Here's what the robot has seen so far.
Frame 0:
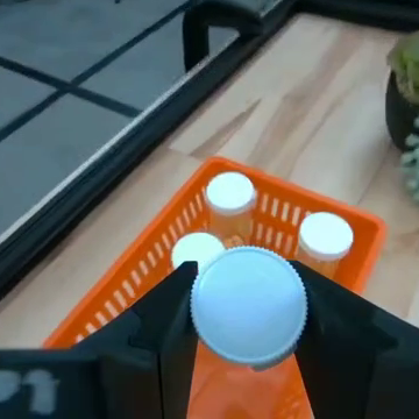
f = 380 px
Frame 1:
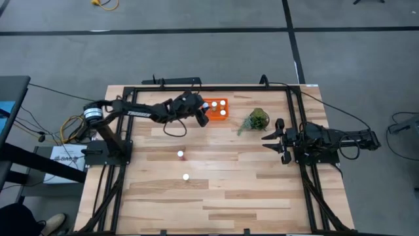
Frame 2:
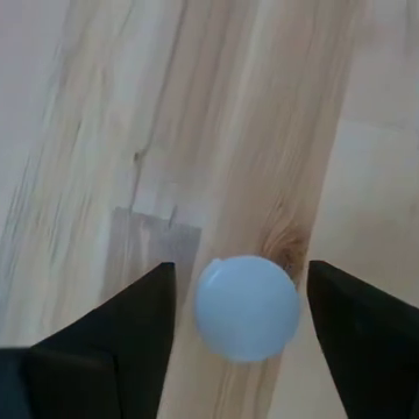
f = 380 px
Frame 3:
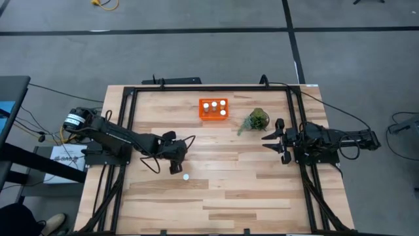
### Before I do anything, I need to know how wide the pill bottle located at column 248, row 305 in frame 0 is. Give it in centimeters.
From the image, the width of the pill bottle located at column 248, row 305 in frame 0 is estimated at 2.6 cm.

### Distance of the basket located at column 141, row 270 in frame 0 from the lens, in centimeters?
Relative to the camera, the basket located at column 141, row 270 in frame 0 sits at a depth of 20.4 cm.

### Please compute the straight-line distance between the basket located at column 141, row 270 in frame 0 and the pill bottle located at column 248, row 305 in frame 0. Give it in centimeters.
The distance from the basket located at column 141, row 270 in frame 0 to the pill bottle located at column 248, row 305 in frame 0 is 12.9 cm.

